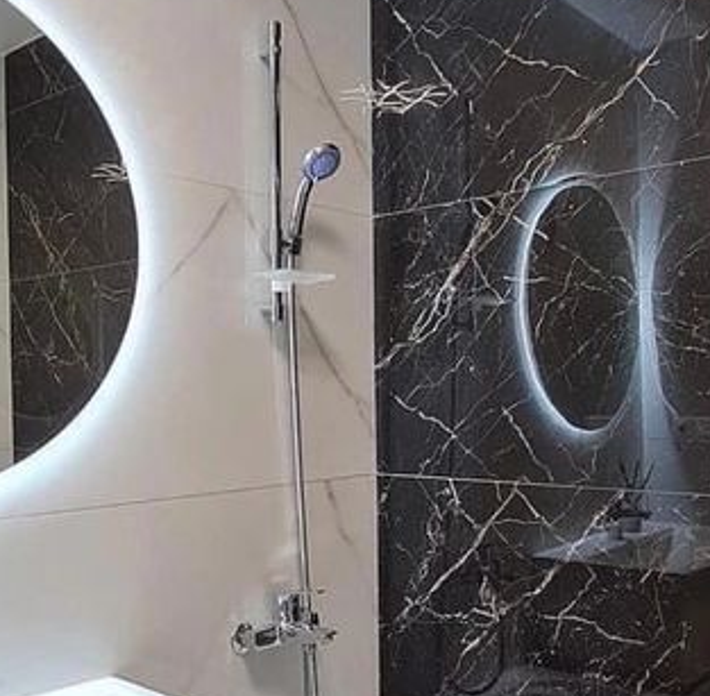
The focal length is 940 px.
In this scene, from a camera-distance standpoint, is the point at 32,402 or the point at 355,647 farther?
the point at 355,647

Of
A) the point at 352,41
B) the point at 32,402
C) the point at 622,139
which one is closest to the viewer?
the point at 32,402

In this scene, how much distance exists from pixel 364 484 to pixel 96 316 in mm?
863

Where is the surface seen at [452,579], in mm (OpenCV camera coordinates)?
(230, 550, 2216)

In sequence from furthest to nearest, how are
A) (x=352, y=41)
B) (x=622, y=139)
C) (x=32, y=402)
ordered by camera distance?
1. (x=352, y=41)
2. (x=622, y=139)
3. (x=32, y=402)

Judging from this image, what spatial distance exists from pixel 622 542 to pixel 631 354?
1.27ft

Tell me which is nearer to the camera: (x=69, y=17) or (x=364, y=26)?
(x=69, y=17)

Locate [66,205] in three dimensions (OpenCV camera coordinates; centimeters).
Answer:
(-52, -25, 169)

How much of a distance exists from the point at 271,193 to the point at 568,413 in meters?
0.80

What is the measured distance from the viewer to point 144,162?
182 cm

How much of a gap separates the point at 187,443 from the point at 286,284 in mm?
425

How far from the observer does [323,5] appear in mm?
2251

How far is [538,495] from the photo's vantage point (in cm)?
207

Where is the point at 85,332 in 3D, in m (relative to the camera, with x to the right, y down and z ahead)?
(-0.49, -0.03, 1.71)

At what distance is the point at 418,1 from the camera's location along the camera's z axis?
2.33 m

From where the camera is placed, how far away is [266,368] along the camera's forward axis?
205cm

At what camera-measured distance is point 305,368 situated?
7.03 feet

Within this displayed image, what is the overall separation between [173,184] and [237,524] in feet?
2.33

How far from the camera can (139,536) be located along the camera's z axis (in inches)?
69.6

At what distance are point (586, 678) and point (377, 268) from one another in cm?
107

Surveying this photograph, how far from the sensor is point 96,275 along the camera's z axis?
5.69 ft

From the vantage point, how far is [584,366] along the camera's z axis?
79.1 inches
